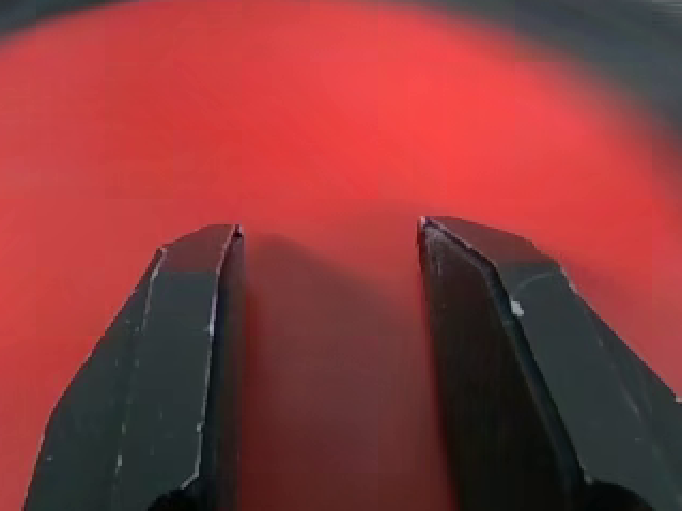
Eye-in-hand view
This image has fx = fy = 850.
depth of point column 569, row 394 = 70 mm.
deeper object, point column 631, row 82 vs point column 377, row 328 = Point column 631, row 82.
closer one (point column 279, row 360, point column 565, row 494) = Point column 565, row 494.
